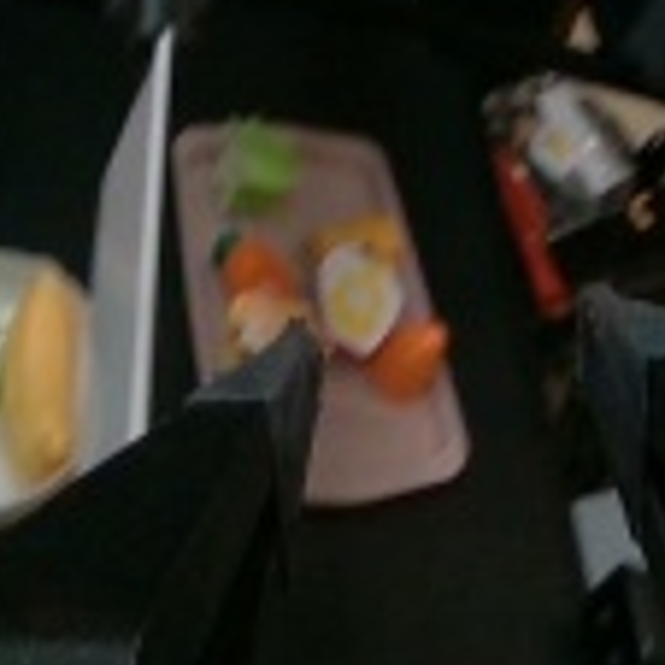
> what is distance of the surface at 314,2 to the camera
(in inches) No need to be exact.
30 inches
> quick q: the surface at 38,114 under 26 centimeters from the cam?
no
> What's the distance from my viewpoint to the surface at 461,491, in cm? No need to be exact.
56 centimeters
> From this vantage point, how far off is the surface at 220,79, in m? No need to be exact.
0.68 meters
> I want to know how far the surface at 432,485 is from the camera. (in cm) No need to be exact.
55 centimeters
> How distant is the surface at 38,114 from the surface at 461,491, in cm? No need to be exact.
33 centimeters
